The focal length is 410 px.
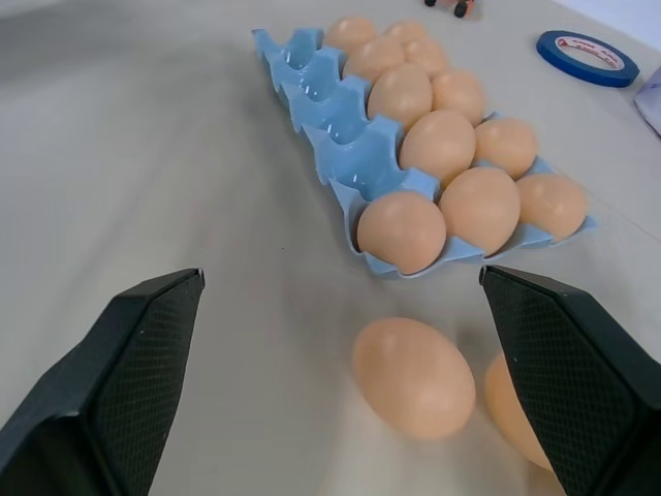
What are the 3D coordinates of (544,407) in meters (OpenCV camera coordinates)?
(0.041, 0.030, 0.075)

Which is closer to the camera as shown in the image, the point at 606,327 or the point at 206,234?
the point at 606,327

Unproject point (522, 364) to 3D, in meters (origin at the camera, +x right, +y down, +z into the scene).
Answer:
(0.041, 0.024, 0.084)

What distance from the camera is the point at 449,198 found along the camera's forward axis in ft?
0.67

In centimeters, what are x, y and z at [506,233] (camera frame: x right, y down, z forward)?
(8.8, -0.7, 19.8)

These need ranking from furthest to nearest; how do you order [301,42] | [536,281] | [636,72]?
1. [636,72]
2. [301,42]
3. [536,281]

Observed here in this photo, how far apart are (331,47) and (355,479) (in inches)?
10.76

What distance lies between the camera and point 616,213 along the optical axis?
0.27 metres

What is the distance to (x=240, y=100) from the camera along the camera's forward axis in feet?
1.01

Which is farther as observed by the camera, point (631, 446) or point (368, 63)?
point (368, 63)

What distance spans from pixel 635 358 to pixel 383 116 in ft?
0.68

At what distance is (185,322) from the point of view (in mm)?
90

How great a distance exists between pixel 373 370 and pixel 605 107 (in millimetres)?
391

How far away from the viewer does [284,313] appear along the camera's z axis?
18.8cm

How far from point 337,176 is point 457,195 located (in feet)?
0.23

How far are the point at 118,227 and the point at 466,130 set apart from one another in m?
0.19

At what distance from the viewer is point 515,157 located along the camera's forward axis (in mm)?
226

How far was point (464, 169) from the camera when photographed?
22.5cm

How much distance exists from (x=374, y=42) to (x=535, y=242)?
0.18 meters

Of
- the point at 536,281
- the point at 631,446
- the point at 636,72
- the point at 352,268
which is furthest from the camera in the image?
the point at 636,72

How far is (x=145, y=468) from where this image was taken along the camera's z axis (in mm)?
68

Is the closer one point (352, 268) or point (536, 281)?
point (536, 281)

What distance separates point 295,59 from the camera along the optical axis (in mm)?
306
